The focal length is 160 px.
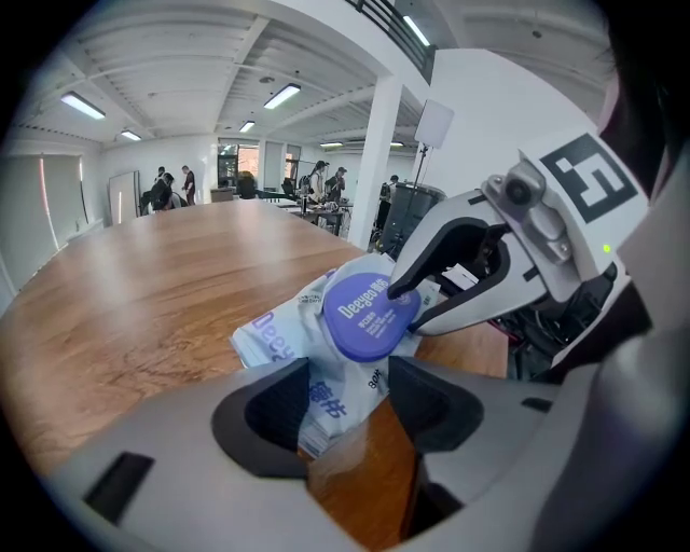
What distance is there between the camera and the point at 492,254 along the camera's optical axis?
121 mm

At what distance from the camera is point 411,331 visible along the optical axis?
12.4 cm

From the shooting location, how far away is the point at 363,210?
6.734 ft

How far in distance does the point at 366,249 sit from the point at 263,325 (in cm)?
240.8

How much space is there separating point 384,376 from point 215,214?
0.637 m

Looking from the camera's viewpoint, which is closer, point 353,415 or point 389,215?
point 353,415

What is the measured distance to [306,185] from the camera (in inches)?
124.43

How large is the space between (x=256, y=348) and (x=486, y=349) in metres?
0.225

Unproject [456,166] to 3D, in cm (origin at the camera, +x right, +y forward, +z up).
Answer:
(149.2, 174.0, 151.8)

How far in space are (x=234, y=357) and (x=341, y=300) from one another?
0.096m

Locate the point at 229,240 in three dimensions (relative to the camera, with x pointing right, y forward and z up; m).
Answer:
(-0.229, 0.270, 0.069)

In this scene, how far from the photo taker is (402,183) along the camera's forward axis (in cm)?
165.4

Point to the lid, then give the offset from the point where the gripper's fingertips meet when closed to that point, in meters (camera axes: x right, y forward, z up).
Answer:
(364, 313), offset (0.006, 0.018, 0.024)

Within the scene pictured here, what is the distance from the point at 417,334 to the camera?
0.121m

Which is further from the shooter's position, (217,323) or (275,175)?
(275,175)

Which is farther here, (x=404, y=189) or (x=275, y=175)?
(x=275, y=175)

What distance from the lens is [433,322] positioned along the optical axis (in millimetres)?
109

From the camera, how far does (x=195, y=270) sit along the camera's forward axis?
17.6cm
